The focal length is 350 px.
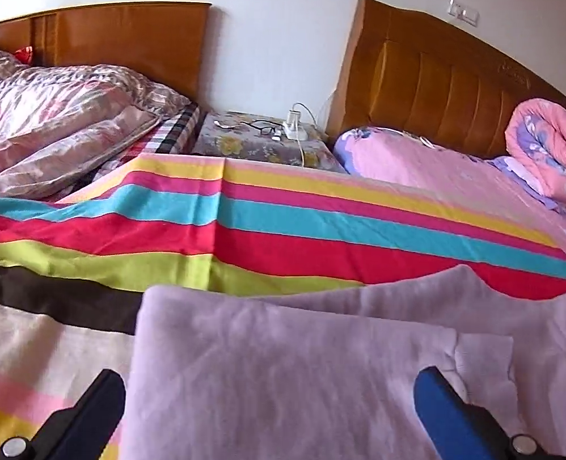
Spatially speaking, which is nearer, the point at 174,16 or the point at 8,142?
the point at 8,142

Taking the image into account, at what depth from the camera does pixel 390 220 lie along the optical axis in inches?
17.80

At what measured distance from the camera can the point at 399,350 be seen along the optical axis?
0.210m

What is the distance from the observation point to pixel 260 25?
1.316m

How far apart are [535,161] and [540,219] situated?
437 mm

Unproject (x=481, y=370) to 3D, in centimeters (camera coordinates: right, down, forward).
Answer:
(14.1, 9.3, 20.3)

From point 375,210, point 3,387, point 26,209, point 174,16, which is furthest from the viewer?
point 174,16

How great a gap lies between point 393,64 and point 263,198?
121.8 cm

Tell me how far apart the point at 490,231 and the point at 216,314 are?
50.0 centimetres

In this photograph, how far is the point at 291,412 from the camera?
0.542ft

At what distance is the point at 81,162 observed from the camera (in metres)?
0.783

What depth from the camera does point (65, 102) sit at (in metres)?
0.957

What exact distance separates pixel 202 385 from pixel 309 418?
59 millimetres

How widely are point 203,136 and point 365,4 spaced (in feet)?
2.900

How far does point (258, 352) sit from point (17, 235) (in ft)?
0.901

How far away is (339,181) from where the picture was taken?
520 millimetres

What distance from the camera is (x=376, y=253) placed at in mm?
380

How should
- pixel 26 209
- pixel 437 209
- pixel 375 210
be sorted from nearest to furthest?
pixel 26 209 → pixel 375 210 → pixel 437 209

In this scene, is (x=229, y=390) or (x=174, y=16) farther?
(x=174, y=16)

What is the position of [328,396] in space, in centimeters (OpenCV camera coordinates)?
(2.6, 9.1, 17.8)

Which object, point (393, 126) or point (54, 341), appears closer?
point (54, 341)

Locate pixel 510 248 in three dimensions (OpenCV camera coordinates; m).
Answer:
(0.370, 0.018, 0.485)

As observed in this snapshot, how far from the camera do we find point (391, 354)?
208 mm
